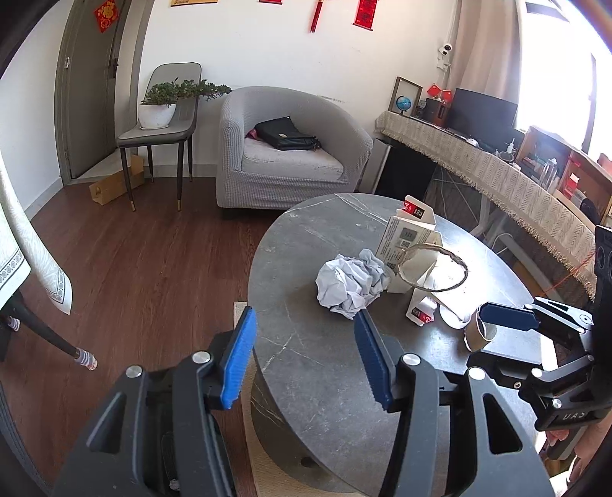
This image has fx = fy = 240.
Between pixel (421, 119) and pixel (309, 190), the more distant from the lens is pixel (421, 119).
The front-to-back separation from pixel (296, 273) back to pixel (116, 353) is 29.3 cm.
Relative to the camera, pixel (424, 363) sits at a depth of 7.1 cm.
